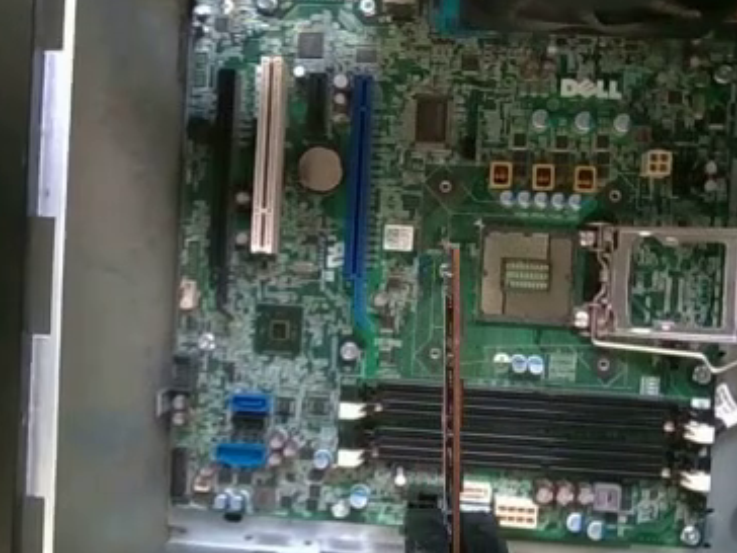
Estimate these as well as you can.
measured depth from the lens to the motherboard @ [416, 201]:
14.1 in
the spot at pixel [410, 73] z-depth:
14.1 in
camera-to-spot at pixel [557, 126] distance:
13.8 in
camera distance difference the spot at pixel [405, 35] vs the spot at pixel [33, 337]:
5.4 in
